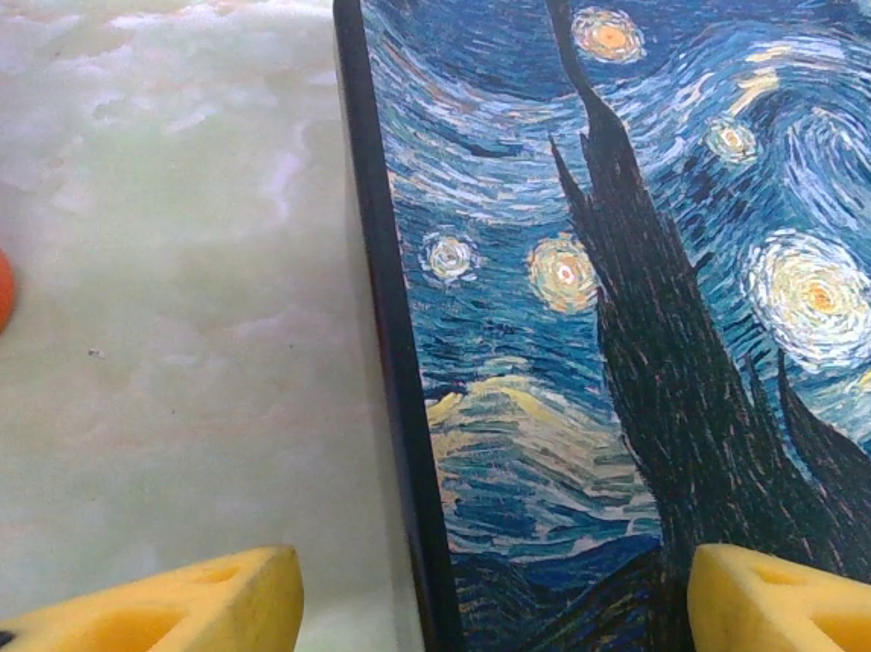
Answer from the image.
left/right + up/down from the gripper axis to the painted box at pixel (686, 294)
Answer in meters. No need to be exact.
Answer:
It's 0.04 m to the right and 0.03 m up in the gripper's frame.
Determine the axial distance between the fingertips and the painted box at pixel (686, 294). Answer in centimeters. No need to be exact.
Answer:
About 4 cm along the axis.
